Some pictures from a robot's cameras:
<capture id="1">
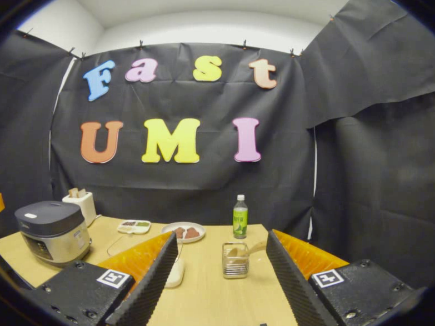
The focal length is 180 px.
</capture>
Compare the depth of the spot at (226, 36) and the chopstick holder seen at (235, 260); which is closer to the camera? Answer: The chopstick holder seen at (235, 260).
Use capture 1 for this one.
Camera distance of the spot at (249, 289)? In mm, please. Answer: 342 millimetres.
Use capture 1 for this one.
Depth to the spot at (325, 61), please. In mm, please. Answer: 734 millimetres.
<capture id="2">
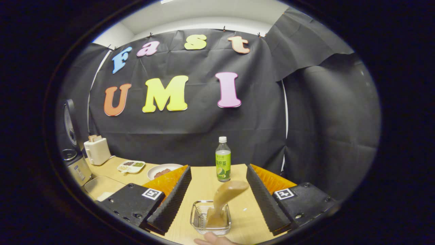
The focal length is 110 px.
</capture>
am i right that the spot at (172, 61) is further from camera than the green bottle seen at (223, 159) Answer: Yep.
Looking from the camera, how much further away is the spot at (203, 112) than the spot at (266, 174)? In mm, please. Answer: 604 millimetres.
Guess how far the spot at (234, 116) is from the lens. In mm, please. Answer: 732 millimetres.
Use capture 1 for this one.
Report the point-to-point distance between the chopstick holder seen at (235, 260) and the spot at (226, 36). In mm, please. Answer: 1568 millimetres.
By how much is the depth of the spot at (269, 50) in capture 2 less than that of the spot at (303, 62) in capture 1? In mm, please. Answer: 304 millimetres.
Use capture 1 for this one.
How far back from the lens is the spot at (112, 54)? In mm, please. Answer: 919 millimetres.
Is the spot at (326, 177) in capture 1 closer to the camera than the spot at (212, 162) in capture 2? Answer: Nope.
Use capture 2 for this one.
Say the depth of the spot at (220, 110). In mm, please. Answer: 715 millimetres.
